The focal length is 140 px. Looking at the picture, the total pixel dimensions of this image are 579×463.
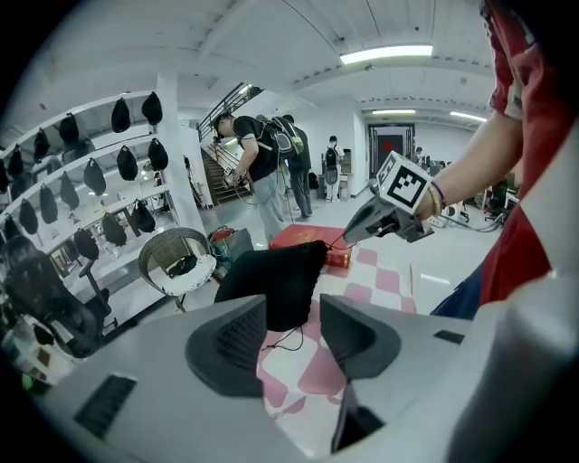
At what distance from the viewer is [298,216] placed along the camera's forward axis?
2.639 meters

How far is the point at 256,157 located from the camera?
0.986 meters

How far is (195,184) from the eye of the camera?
3.072 m

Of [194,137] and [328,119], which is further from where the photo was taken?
[328,119]

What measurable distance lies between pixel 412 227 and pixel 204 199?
13.133 ft

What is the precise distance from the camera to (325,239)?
1.483 feet

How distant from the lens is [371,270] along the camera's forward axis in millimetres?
350

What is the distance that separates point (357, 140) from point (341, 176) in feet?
4.064

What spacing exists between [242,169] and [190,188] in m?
0.849

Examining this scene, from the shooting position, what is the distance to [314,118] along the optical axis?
3.174m

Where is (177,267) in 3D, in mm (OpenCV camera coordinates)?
(-845, 272, 808)

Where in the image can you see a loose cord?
(284, 340)

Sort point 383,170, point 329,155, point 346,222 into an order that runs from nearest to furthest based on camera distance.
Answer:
point 383,170
point 346,222
point 329,155

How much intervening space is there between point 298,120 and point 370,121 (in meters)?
3.022

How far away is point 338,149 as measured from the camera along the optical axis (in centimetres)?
269.8

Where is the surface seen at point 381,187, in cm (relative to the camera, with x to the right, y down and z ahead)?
(13.5, -6.5, 18.3)

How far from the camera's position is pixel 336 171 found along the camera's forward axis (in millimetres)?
2877

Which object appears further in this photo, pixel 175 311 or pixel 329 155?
pixel 329 155
